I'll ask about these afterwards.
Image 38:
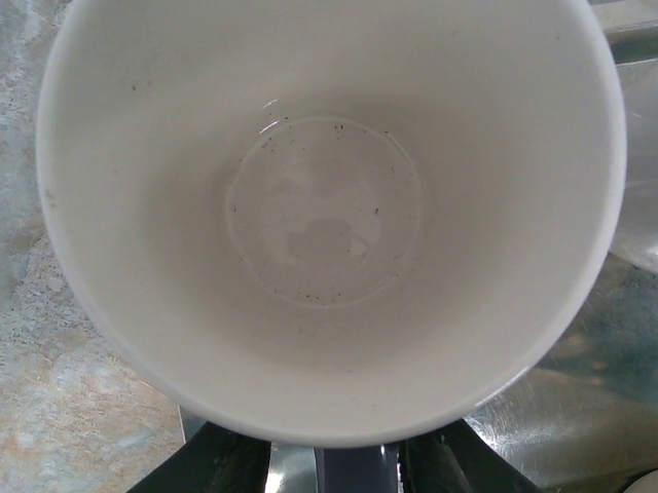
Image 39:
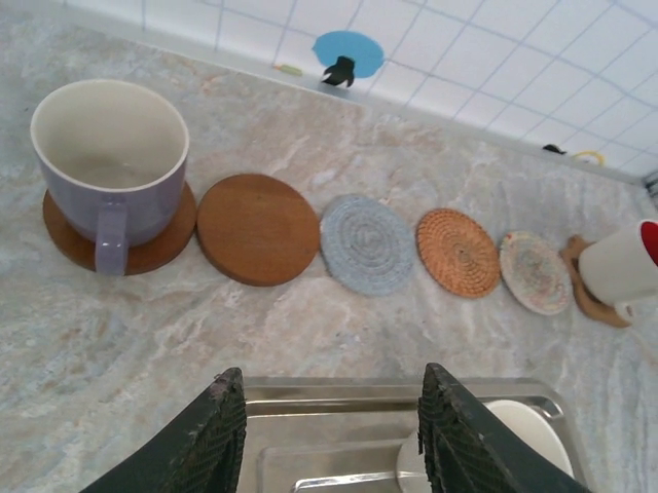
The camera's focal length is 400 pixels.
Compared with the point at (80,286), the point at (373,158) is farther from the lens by 0.176m.
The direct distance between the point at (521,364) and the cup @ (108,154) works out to 0.424m.
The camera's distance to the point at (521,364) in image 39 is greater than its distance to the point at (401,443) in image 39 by 0.085m.
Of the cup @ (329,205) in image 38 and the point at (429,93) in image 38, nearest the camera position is the point at (429,93) in image 38.
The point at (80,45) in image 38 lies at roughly 0.066m from the camera.
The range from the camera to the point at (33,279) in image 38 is 0.139m.
